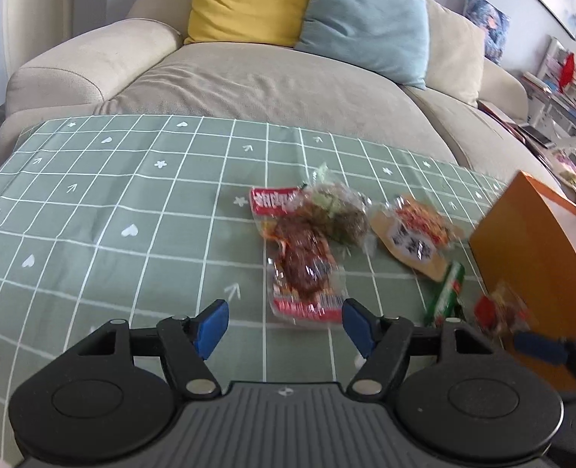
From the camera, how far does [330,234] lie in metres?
0.246

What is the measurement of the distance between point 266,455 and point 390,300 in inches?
8.15

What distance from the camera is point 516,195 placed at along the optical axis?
0.227m

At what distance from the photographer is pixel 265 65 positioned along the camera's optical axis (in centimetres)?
56.4

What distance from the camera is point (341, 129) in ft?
1.497

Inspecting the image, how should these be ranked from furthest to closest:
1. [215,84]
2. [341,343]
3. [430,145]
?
[430,145] → [215,84] → [341,343]

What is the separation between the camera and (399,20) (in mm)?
680

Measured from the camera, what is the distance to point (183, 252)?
0.216 metres

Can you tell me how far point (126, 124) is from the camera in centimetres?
33.2

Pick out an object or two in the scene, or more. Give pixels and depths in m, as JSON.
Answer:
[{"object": "beige sofa", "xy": [265, 83], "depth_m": 0.490}, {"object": "red meat packet", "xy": [303, 276], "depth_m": 0.210}, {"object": "orange box", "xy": [526, 257], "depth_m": 0.205}, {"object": "green checked tablecloth", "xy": [94, 219], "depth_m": 0.216}]

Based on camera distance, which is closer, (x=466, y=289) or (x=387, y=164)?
(x=466, y=289)

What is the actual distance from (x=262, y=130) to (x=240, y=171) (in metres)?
0.106

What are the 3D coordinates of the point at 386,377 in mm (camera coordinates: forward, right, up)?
(63, 25, -37)

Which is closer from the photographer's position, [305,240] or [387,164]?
[305,240]

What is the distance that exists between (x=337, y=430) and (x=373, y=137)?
486 millimetres

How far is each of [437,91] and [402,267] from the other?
940 mm

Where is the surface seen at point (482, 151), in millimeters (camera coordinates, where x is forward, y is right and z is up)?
(569, 493, 210)

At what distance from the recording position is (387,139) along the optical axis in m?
0.468
